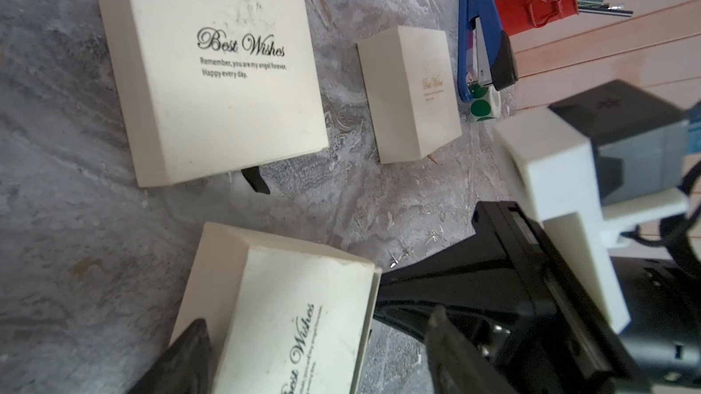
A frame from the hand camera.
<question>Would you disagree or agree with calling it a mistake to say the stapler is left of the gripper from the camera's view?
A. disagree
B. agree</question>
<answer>B</answer>
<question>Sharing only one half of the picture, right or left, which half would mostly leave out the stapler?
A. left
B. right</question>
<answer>A</answer>
